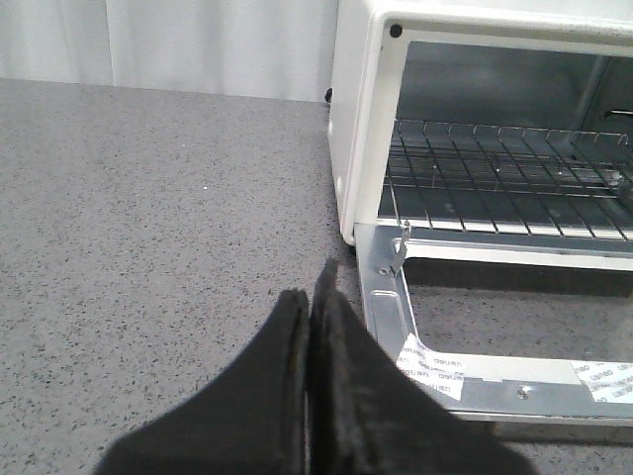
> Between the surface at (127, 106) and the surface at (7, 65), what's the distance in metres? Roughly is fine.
0.20 metres
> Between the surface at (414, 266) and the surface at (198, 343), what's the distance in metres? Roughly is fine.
0.19 metres
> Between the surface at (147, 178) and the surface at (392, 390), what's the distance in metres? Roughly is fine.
0.47 metres
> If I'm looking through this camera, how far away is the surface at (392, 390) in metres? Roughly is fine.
0.08 metres
